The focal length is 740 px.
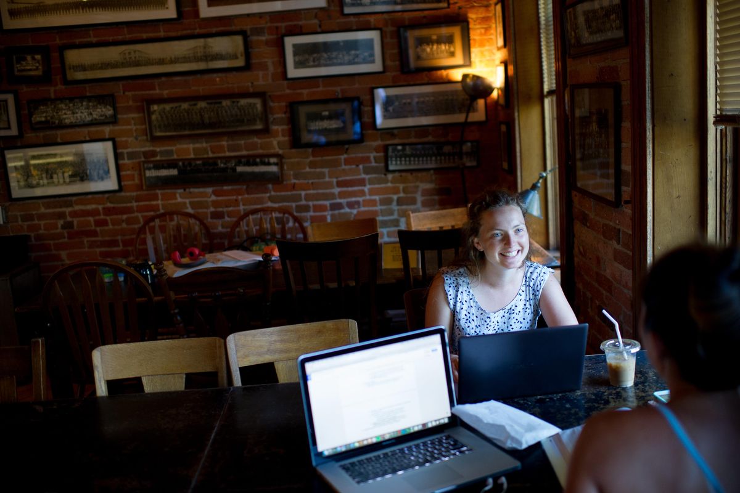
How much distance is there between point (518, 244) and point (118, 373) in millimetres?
1279

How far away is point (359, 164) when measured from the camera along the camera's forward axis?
5.16m

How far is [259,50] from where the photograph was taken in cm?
499

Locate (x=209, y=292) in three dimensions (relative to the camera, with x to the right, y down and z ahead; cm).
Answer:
(-68, 19, 313)

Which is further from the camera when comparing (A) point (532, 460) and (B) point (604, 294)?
(B) point (604, 294)

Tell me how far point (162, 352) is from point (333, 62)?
319 cm

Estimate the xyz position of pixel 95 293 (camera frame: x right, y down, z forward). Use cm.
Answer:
(-126, 22, 341)

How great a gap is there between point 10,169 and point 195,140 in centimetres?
128

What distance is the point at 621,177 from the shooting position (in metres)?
2.57

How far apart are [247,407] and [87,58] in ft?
12.4

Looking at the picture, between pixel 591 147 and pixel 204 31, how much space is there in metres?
3.05

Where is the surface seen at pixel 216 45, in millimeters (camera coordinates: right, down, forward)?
(-1034, -1353, 4973)

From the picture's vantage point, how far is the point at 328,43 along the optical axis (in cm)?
496

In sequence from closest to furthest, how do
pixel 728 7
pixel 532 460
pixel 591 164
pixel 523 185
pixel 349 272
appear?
pixel 532 460 < pixel 728 7 < pixel 591 164 < pixel 349 272 < pixel 523 185

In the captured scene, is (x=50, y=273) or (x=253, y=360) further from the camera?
(x=50, y=273)

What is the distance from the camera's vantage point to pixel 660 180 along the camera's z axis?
232cm

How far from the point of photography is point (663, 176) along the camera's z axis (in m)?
2.32

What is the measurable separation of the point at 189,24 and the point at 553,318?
3606mm

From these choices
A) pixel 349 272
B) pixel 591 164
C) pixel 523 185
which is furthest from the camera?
pixel 523 185

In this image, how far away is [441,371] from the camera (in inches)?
66.1

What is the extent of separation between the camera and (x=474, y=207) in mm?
2424

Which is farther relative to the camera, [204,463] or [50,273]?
[50,273]

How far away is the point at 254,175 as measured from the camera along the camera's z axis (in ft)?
16.8
